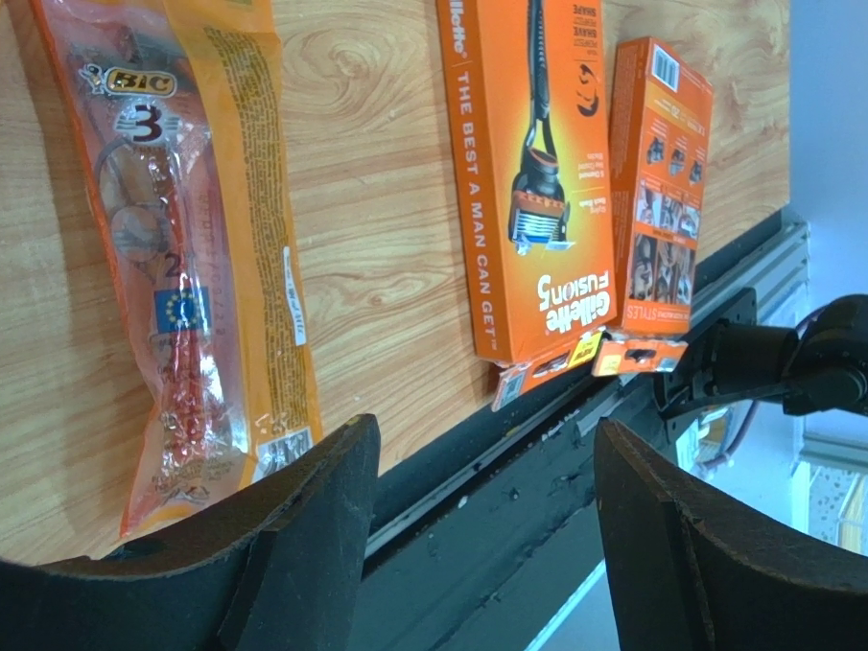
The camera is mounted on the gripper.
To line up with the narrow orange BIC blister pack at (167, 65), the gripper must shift left.
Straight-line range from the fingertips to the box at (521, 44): 8 in.
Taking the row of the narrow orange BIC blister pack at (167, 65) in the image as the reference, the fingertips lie below it.
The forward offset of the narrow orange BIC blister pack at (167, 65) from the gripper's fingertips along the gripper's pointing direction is 4 in.
